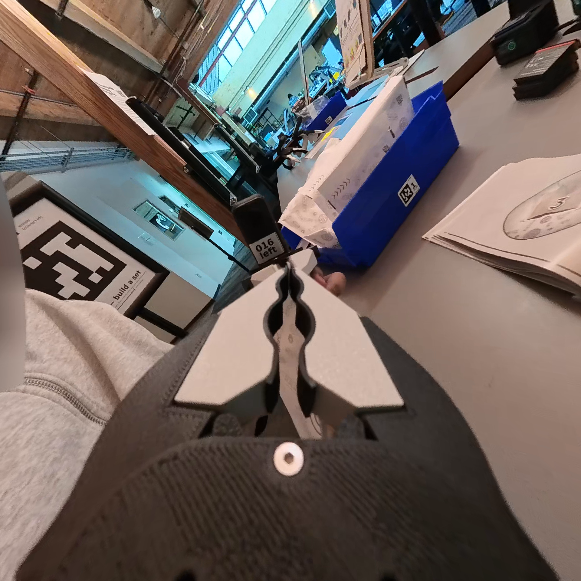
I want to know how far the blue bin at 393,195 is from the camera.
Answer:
14.6 inches
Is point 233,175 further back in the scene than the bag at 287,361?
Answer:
Yes
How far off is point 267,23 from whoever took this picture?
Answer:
192.5 inches
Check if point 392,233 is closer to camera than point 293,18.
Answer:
Yes
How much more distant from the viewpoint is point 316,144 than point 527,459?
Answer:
54.0 inches
